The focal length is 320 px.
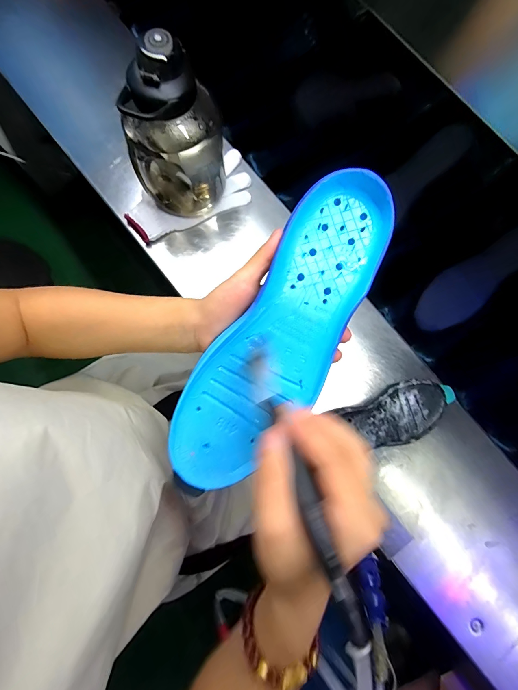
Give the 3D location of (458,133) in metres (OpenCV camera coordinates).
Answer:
(0.337, -0.359, 0.549)

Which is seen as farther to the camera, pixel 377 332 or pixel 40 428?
pixel 377 332

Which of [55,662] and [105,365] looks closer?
[55,662]

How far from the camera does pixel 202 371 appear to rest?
0.900 feet

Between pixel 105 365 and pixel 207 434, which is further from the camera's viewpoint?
pixel 105 365

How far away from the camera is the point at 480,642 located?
46.3cm

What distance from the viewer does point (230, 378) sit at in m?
0.279

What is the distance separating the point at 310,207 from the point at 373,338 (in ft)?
1.046

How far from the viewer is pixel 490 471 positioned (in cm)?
49.8

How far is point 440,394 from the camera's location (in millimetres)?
495

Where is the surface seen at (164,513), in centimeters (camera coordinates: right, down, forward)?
(-8.8, 15.8, 30.5)

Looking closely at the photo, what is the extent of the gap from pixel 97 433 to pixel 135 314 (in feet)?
0.352

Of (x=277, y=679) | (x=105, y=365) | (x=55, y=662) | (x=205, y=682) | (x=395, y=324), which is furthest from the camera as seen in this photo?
(x=395, y=324)

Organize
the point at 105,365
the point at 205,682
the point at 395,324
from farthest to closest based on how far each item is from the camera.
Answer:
1. the point at 395,324
2. the point at 105,365
3. the point at 205,682

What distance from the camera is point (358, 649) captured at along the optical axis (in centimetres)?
14.0

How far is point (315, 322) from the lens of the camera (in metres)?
0.277

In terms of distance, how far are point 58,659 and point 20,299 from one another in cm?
27.1

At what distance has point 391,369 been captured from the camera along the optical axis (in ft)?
1.696

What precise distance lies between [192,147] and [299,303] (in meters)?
0.278

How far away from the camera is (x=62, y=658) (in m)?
0.166

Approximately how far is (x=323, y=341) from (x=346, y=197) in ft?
0.400

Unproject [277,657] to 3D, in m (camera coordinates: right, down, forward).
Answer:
(0.011, 0.193, 0.201)

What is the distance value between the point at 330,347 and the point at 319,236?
94 mm
